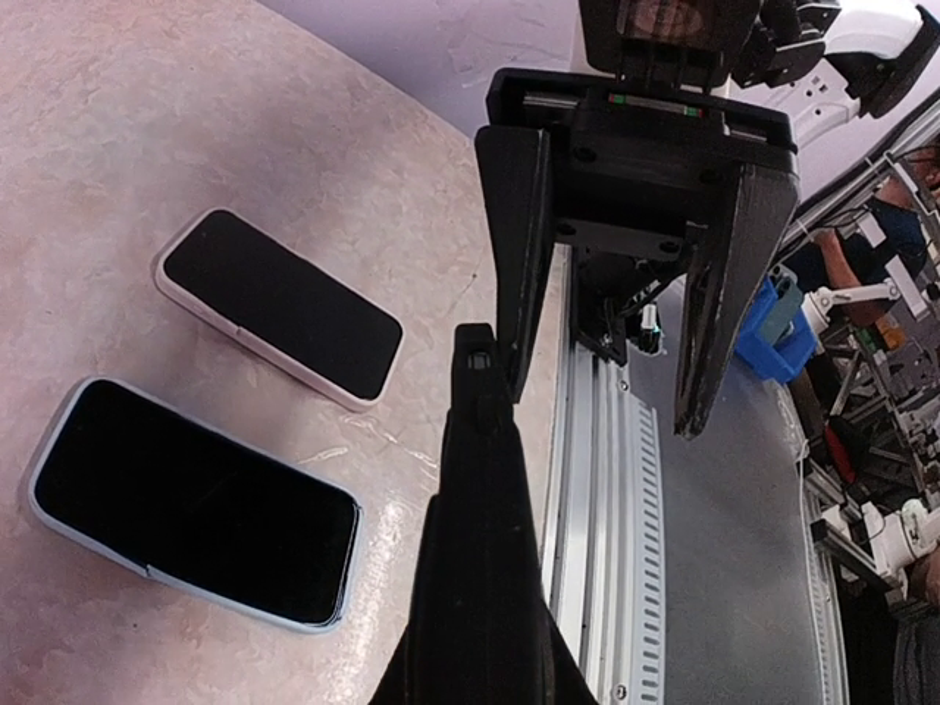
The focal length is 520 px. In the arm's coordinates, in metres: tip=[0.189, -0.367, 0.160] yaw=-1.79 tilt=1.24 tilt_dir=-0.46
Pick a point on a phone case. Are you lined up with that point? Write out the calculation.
Phone case: at (47, 520)
Spot straight below the gripper: (279, 660)
Gap right in the picture ≈ -0.113 m
Gap up in the picture ≈ 0.028 m
Picture right, in the arm's axes = (cos(yaw), sin(yaw)) = (cos(-1.79), sin(-1.79)) = (-0.217, -0.976)
Picture up, in the arm's axes = (-sin(yaw), cos(yaw)) = (0.976, -0.217)
Move = gap right × picture right + gap up × picture up = -0.113 × (-0.217, -0.976) + 0.028 × (0.976, -0.217) = (0.052, 0.104) m
New position = tip + move = (0.189, -0.367) + (0.052, 0.104) = (0.241, -0.263) m
Length of the move = √(0.052² + 0.104²) = 0.116 m
Lined up (within 0.02 m)? 0.116 ≥ 0.02, so no
